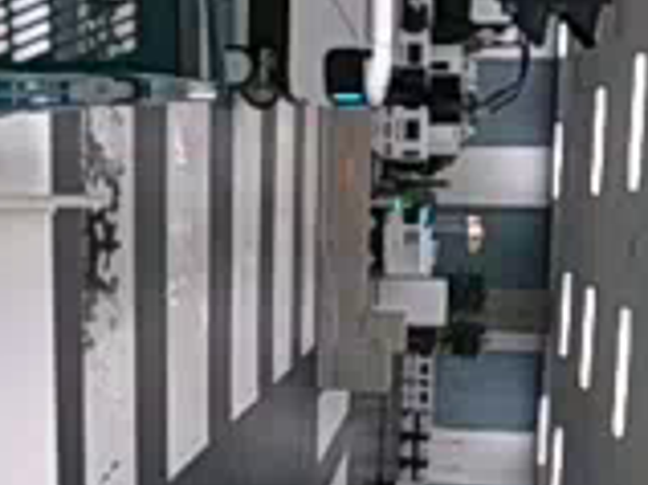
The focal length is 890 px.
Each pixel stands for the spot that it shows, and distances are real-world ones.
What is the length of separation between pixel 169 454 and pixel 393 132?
649.8 cm

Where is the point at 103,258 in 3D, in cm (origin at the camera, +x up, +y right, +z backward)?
(-5.1, -65.9, -262.2)

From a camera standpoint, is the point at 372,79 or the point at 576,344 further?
the point at 576,344

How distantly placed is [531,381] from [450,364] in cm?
114.3

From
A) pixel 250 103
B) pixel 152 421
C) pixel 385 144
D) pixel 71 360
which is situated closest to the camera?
pixel 71 360

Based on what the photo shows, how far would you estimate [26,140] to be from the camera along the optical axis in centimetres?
62.6

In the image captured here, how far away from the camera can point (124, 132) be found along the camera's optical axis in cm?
277.3

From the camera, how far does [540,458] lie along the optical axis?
465.76 inches

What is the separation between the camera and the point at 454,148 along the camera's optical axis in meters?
10.03

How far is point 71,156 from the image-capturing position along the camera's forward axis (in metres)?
2.40

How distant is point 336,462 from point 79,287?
5.78 meters

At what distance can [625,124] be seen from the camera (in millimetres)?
9110

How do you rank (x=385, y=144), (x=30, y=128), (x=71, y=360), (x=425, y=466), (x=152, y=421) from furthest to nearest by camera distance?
(x=425, y=466) > (x=385, y=144) > (x=152, y=421) > (x=71, y=360) > (x=30, y=128)

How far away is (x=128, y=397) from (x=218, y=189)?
1254 mm

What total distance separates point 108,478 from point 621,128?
781.7cm

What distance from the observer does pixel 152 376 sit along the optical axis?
3.07m

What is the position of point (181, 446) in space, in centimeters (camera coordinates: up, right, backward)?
(-80.4, -56.3, -340.7)

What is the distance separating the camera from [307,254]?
6.10 m

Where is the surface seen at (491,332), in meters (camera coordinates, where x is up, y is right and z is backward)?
(-1.265, 2.307, -12.340)

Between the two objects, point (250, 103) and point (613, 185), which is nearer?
point (250, 103)

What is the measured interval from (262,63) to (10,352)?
3.30 metres

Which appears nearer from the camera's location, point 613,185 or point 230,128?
point 230,128

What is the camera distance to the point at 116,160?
2.73 m
